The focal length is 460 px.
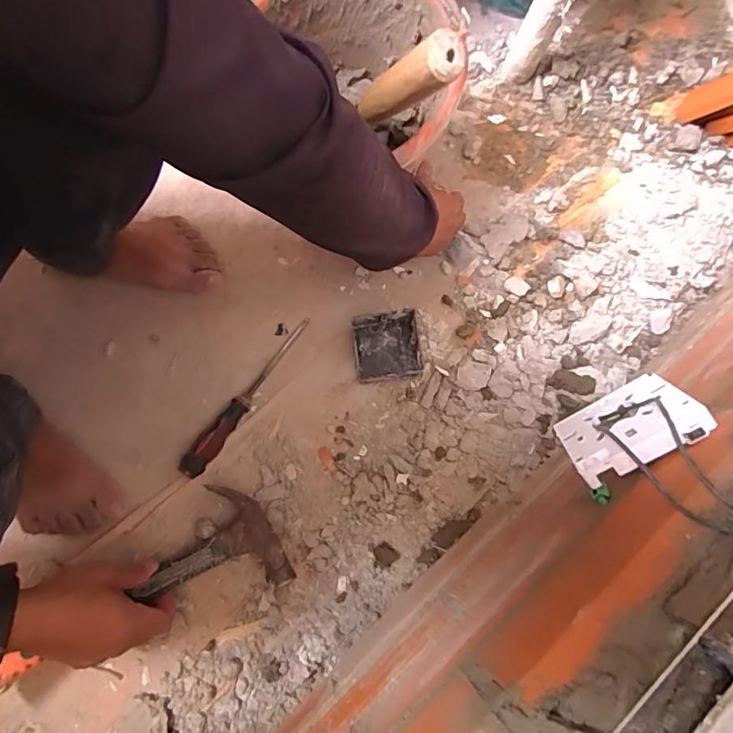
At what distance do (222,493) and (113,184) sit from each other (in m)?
0.32

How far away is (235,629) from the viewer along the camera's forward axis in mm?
468

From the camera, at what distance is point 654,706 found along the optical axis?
231mm

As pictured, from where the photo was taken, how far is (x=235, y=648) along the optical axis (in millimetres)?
463

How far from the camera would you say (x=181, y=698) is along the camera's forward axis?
445 mm

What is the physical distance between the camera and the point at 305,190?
28.9cm

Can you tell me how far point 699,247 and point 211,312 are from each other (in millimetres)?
638

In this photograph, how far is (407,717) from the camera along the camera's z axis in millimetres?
283

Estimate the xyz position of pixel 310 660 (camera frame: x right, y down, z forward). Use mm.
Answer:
(-58, 303, 463)

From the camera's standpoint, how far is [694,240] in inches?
25.50

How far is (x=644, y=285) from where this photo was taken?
623 millimetres

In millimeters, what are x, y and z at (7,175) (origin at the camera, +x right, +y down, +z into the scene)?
(-292, -155, 366)

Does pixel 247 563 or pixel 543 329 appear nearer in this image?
pixel 247 563

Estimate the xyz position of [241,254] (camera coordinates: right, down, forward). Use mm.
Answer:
(-163, -144, 597)

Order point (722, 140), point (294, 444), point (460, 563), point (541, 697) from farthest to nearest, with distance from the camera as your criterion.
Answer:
point (722, 140) → point (294, 444) → point (460, 563) → point (541, 697)

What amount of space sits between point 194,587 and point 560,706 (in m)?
0.38

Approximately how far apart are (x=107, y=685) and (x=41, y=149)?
1.630 feet

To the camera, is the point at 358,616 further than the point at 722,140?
No

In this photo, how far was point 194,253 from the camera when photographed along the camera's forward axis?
567 millimetres

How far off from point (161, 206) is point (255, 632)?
20.68 inches

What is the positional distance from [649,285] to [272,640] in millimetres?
621

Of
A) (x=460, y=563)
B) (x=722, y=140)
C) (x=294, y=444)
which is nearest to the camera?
(x=460, y=563)

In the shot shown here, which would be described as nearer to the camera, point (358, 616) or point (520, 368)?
point (358, 616)
